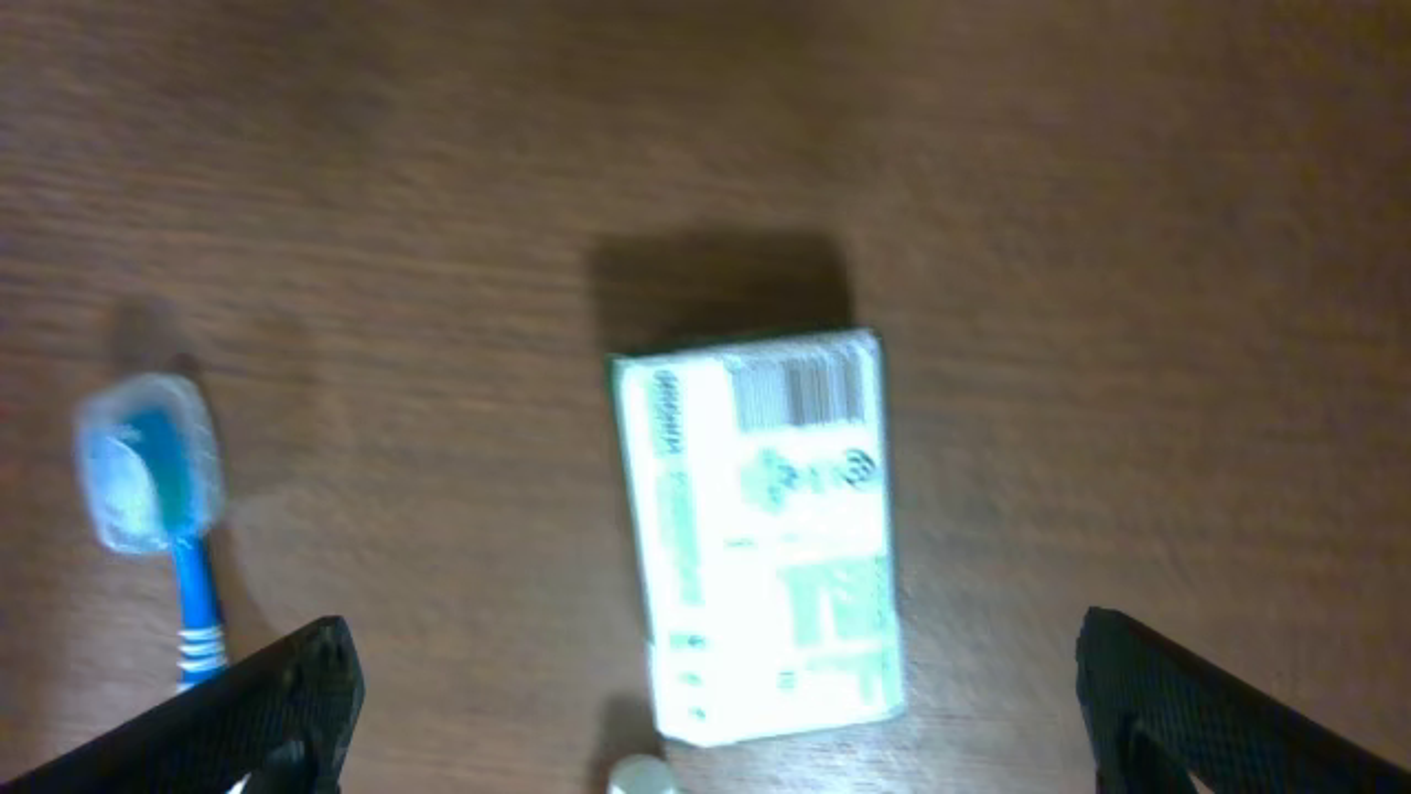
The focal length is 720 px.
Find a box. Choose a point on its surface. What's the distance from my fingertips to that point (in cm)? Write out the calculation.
Where the fingertips would meet: at (697, 657), depth ≈ 9.5 cm
Box: at (752, 417), depth ≈ 14.3 cm
Forward = object depth - fingertip depth = 14.3 - 9.5 = 4.8 cm
Right of the fingertips ≈ 1.1 cm
Down from the fingertips ≈ -3.0 cm
Distance = √(forward² + right² + down²) = √(4.8² + 1.1² + (-3.0)²) = 5.8 cm
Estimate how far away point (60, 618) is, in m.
0.182
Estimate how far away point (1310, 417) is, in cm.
17.2
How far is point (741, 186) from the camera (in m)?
0.163
